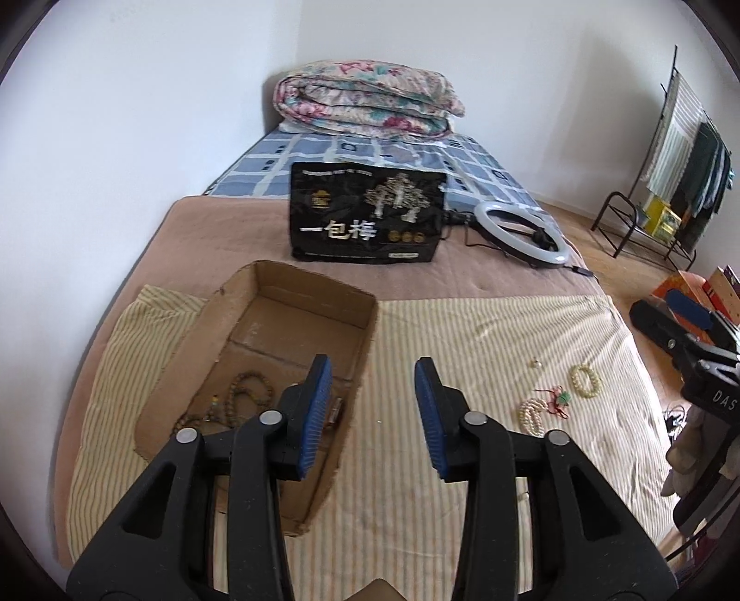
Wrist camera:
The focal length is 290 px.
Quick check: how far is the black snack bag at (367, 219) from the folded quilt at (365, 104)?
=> 792 millimeters
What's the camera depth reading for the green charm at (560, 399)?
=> 307 millimeters
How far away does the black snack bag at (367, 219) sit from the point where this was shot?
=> 420 millimeters
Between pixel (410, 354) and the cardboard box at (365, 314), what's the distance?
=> 74 millimeters
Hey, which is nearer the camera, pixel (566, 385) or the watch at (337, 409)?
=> the watch at (337, 409)
